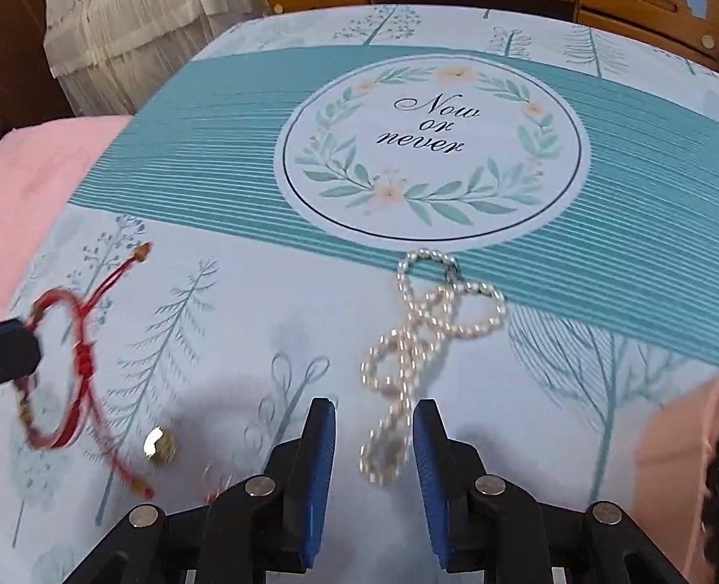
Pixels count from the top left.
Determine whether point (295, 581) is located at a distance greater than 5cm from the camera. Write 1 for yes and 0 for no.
1

